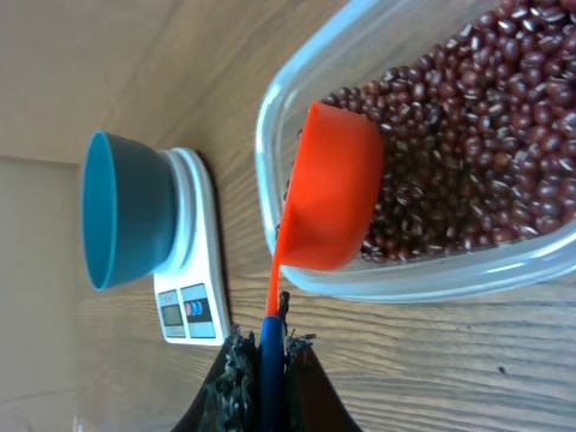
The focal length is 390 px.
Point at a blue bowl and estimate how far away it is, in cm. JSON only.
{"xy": [130, 199], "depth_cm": 34.9}
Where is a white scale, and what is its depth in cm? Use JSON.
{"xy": [189, 283], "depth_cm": 41.1}
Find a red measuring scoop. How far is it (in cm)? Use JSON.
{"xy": [340, 154], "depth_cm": 13.0}
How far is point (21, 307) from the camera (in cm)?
101.0
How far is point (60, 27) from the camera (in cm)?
55.6
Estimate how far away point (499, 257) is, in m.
0.117
